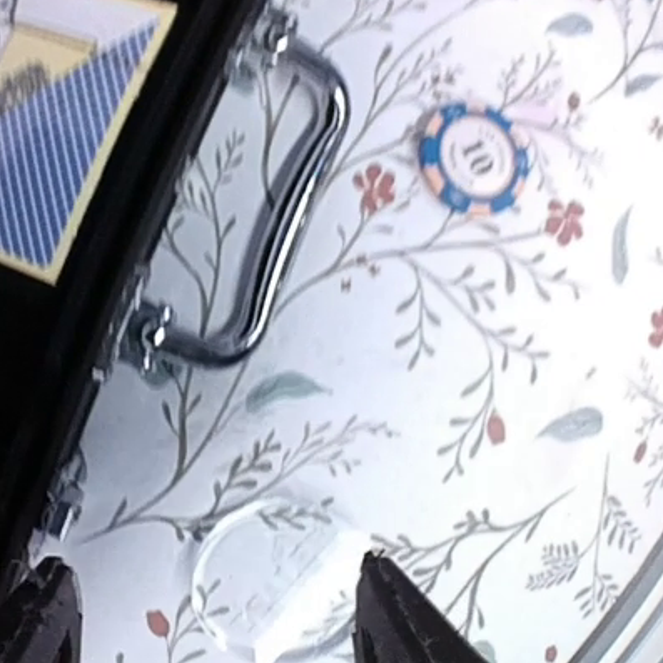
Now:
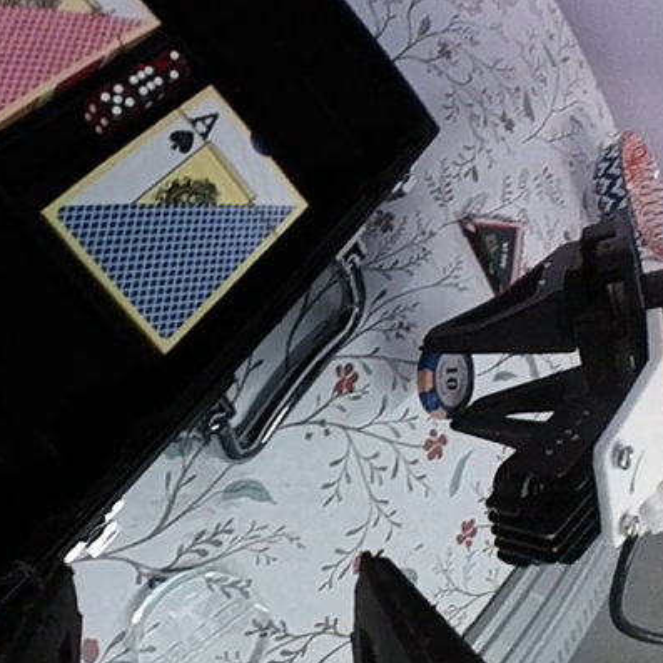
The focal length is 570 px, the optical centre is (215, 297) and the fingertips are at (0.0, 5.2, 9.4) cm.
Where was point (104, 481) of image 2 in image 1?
[8, 463]
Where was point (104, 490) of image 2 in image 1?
[13, 473]
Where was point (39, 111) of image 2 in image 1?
out of view
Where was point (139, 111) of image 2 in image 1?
out of view
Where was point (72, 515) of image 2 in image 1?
out of view
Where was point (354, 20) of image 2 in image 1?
out of view
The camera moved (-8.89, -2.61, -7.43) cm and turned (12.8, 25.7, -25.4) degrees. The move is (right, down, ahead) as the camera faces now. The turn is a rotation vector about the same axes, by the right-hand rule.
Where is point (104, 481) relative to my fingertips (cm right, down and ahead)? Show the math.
Same point in image 1: (8, 463)
Lens distortion: significant, but it mostly cancels in the depth
Corrected for the turn = (8, 463) rotated by (-12.8, -25.7, 25.4) degrees = (-533, 472)
Disparity in x = -533 - 104 = -637 px
Pixels from centre = -533 - 215 = -748 px
Depth = (focal length * move right - pixels from centre * move ahead) / disparity = (570 * (-8.89) - (-748) * (-7.43)) / (-637) = (-5067.3 - 5557.64) / (-637) = -10624.94 / (-637) = 16.7 cm
Right of the camera ≈ -3.4 cm
Down from the camera ≈ 5.6 cm
Offset = (right, down, depth) - fingertips = (-3.4, 5.6, 16.7) - (0.0, 5.2, 9.4) = (-3.4, 0.4, 7.3) cm
Between the fingers? no
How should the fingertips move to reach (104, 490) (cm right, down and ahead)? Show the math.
Same point in image 1: (13, 473)
Lens distortion: significant, but it mostly cancels in the depth
Corrected for the turn = (13, 473) rotated by (-12.8, -25.7, 25.4) degrees = (-535, 489)
Disparity in x = -535 - 104 = -639 px
Pixels from centre = -535 - 215 = -750 px
Depth = (focal length * move right - pixels from centre * move ahead) / disparity = (570 * (-8.89) - (-750) * (-7.43)) / (-639) = (-5067.3 - 5572.5) / (-639) = -10639.8 / (-639) = 16.7 cm
Right of the camera ≈ -3.4 cm
Down from the camera ≈ 5.9 cm
Offset = (right, down, depth) - fingertips = (-3.4, 5.9, 16.7) - (0.0, 5.2, 9.4) = (-3.4, 0.7, 7.3) cm
Between the fingers? no
